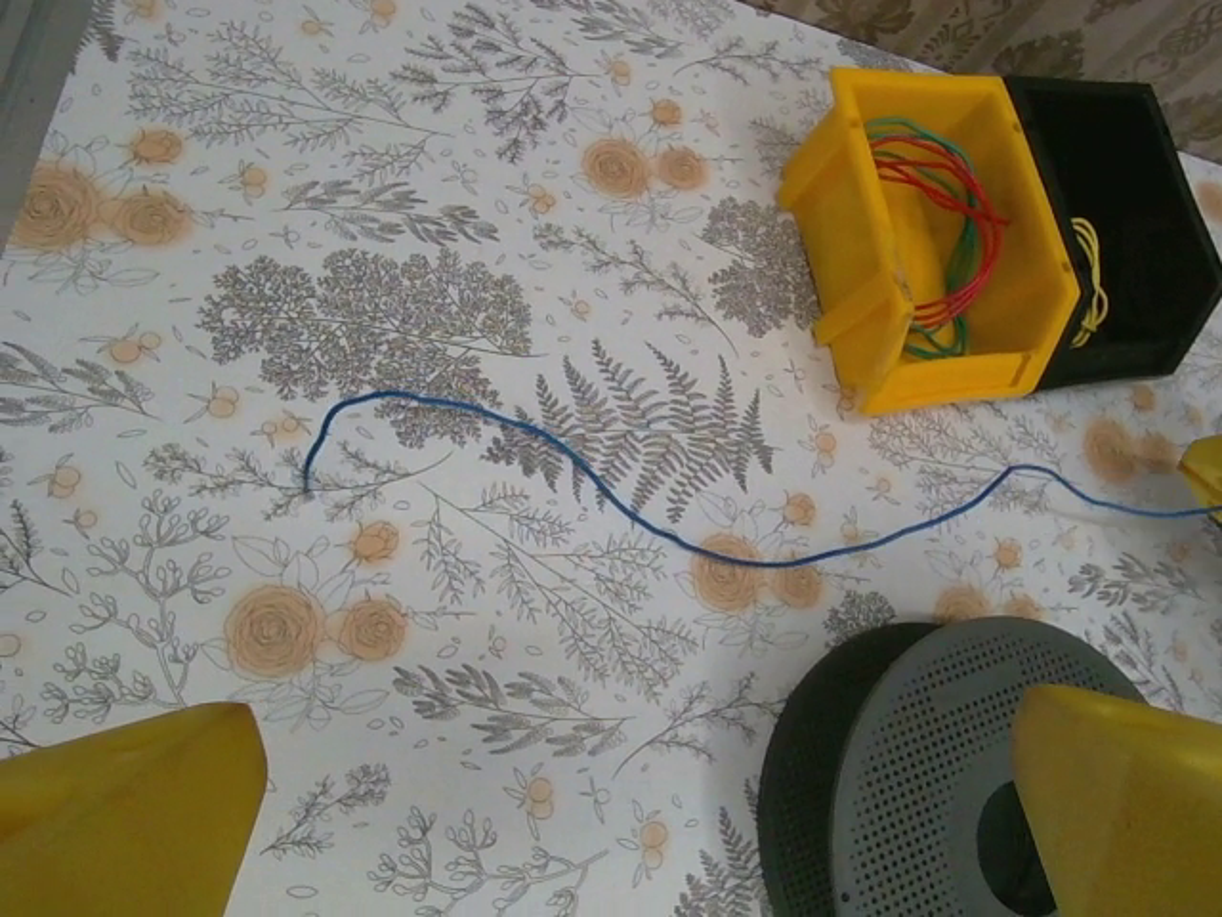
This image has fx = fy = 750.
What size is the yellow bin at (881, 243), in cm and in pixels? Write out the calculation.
Actual size: about 18.5 cm
Edge pixels: (883, 74), (970, 398)
Size in the image = sqrt((970 - 883)^2 + (398 - 74)^2) = 335 px
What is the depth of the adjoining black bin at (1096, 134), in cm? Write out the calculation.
Actual size: about 18.3 cm
Edge pixels: (1103, 82), (1134, 376)
Size in the image = sqrt((1134 - 1103)^2 + (376 - 82)^2) = 296 px
Depth = focal length * actual size / size in the image = 750 * 18.3 / 296 = 46.4 cm
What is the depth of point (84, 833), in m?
0.067
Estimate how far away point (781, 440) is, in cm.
41.7
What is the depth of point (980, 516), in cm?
44.3
